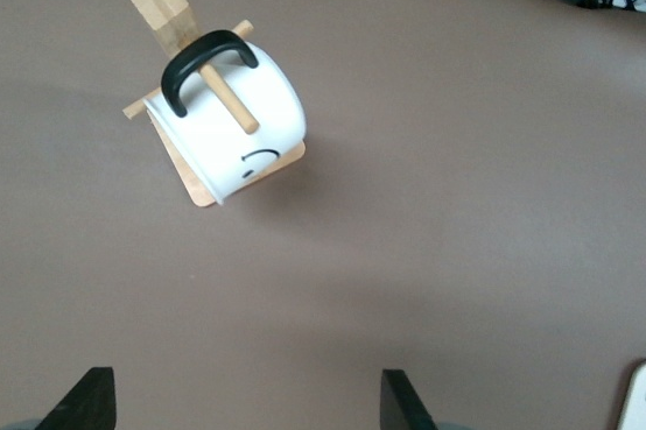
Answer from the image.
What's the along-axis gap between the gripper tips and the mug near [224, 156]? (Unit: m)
0.152 metres

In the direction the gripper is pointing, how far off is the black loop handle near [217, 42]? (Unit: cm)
11.8 centimetres

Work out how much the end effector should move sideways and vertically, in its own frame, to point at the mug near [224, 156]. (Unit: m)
left by 0.025 metres, up by 0.094 metres

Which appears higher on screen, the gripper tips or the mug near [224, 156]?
the mug near [224, 156]

